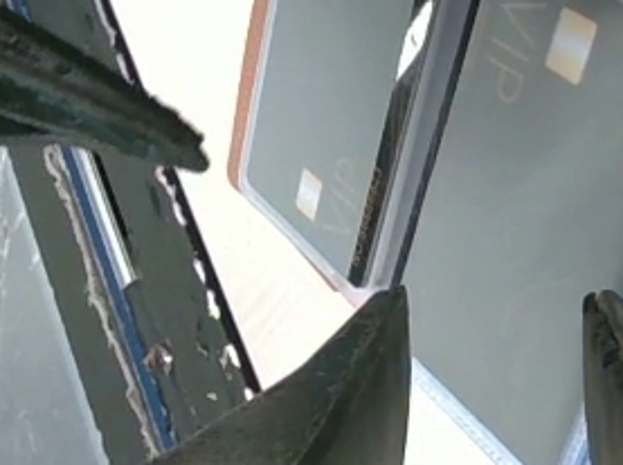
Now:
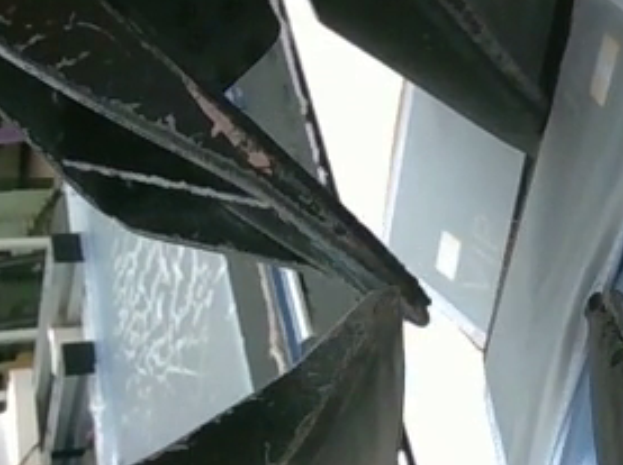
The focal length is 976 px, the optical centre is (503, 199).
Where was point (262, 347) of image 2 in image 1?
[77, 295]
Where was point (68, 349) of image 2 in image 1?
out of view
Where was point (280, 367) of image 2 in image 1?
[105, 318]
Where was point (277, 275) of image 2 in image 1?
[89, 219]
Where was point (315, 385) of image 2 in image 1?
on the gripper
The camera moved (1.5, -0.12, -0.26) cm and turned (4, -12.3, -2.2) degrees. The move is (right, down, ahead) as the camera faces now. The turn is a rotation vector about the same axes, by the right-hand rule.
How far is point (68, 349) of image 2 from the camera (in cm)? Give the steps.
Same point in image 1: out of view, so can't triangulate
Estimated depth ≈ 78.3 cm
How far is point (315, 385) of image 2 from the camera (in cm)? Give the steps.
Same point in image 1: it moves with the camera, so can't triangulate
Estimated depth ≈ 10.2 cm
